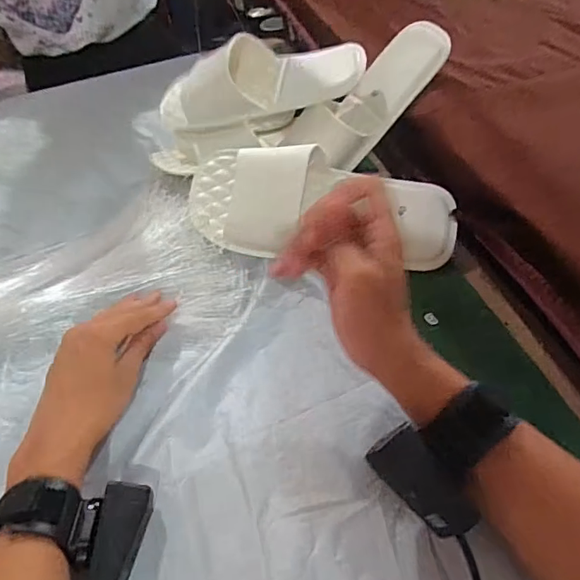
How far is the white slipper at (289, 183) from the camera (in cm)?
50.4
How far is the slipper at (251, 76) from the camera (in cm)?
57.6
